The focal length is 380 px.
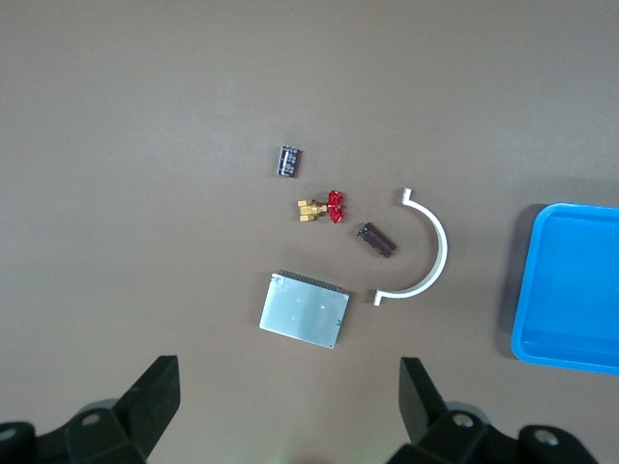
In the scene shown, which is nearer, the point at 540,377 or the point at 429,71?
the point at 429,71

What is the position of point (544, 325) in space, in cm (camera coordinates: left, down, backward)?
(-38.5, 14.8, -61.8)

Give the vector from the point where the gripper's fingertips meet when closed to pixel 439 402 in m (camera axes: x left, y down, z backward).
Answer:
(-0.050, -0.010, 0.048)

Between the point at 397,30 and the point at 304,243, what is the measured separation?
1.200ft

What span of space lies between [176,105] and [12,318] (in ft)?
1.686

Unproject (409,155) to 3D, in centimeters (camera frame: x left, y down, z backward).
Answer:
(-15.6, -13.0, -60.1)

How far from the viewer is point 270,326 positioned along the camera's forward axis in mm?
627

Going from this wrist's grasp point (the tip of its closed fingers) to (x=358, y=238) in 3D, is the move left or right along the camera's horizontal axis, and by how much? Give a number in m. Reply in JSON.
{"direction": "right", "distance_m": 0.087}

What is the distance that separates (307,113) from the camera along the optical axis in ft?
1.986

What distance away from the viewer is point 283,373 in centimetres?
67.5

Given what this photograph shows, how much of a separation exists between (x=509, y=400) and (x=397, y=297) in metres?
0.278

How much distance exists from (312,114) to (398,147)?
148 mm

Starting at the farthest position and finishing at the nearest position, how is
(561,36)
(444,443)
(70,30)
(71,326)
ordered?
(71,326), (70,30), (561,36), (444,443)

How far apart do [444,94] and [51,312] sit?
2.604 feet

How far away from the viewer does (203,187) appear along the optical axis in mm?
638

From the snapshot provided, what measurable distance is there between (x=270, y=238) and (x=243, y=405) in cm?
31.9

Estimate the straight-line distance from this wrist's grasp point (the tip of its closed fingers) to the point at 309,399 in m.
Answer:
0.565

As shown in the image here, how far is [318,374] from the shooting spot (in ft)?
2.197

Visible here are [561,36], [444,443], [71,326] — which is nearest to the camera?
[444,443]

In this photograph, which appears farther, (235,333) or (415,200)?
(235,333)

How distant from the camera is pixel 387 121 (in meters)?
0.597

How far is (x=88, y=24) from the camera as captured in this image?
2.014 ft

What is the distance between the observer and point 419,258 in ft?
2.047

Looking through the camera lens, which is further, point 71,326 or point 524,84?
point 71,326

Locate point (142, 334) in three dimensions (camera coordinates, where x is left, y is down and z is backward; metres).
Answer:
(0.313, 0.182, -0.688)

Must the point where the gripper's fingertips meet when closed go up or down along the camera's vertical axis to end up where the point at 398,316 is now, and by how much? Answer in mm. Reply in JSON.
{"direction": "down", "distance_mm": 76}

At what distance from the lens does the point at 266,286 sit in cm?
65.4
